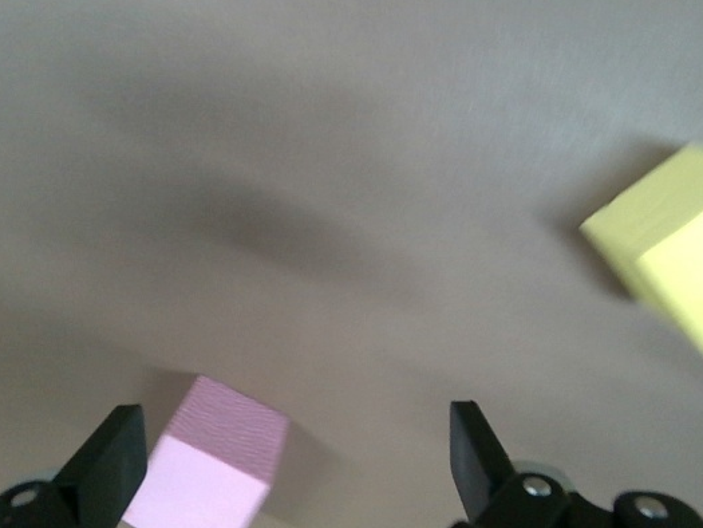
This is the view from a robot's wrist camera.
In end-effector coordinates, the vertical delta from the gripper's pointing axis to the yellow block located at 675,236 is 46 millimeters up.
The sideways and vertical offset from the gripper's axis to the pink block located at 217,452 is 47 millimeters to the left and 71 millimeters down.
To line up with the yellow block located at 675,236, the gripper must shift right.
The forward distance from the fingertips along the approach axis to the pink block located at 217,452 is 93 millimeters.
